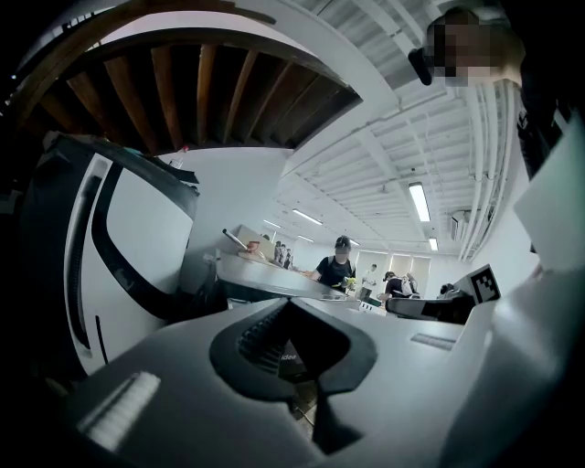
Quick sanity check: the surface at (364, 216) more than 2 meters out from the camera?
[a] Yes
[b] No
a
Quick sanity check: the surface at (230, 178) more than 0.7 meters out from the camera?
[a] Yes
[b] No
a
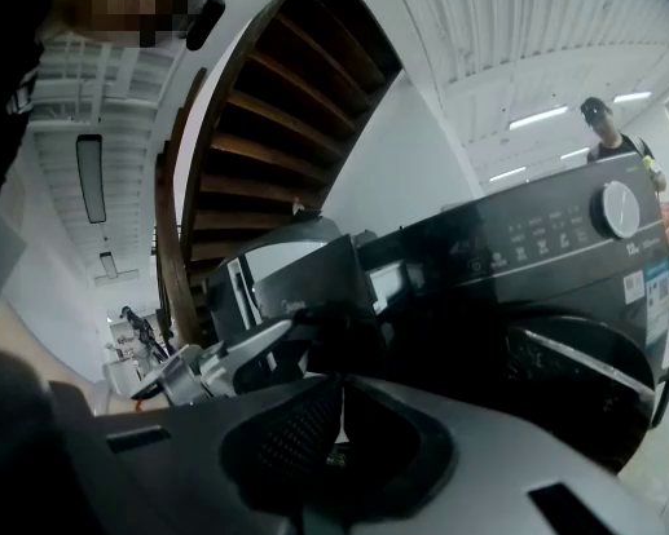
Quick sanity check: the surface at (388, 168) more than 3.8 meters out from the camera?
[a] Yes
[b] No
b
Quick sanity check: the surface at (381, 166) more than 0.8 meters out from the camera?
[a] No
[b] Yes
b
